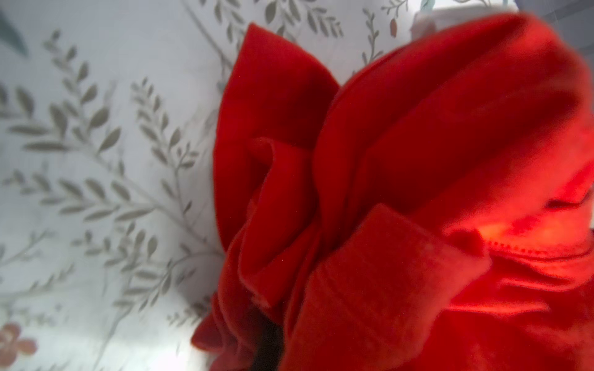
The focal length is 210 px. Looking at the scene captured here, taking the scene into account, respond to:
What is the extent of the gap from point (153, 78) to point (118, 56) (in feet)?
0.039

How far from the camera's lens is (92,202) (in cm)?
7.6

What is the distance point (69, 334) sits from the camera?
0.076 meters

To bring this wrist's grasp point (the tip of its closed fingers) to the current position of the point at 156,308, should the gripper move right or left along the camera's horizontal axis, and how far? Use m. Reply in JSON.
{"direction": "left", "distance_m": 0.059}

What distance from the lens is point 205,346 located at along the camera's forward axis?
91mm

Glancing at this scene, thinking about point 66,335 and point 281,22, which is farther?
point 281,22

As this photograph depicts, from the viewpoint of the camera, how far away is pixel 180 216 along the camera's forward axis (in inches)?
3.50

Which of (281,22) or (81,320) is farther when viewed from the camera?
(281,22)

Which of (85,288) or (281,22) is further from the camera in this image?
(281,22)

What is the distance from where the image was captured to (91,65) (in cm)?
7.4

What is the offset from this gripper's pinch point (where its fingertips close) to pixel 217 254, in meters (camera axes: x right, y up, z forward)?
(-0.036, 0.021, 0.002)

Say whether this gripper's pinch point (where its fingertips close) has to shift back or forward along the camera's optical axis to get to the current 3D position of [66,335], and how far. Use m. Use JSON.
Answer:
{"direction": "back", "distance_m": 0.018}

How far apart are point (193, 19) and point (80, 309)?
11.4 centimetres

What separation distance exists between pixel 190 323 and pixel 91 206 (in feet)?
0.198

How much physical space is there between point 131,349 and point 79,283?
0.032m

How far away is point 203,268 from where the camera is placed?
0.309ft

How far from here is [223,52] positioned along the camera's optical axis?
0.091 m

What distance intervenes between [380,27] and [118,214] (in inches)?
6.45

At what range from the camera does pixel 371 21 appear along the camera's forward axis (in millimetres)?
124

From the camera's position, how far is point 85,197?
76mm

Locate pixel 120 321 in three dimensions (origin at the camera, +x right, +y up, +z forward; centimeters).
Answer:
(-7.0, -5.1, 8.3)

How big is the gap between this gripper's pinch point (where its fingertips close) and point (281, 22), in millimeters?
126

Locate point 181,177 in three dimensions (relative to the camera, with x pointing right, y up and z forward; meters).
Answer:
(-0.049, 0.003, 0.088)

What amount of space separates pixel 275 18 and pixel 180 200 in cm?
9.1

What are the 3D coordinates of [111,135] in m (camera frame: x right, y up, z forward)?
(-0.069, 0.017, 0.077)
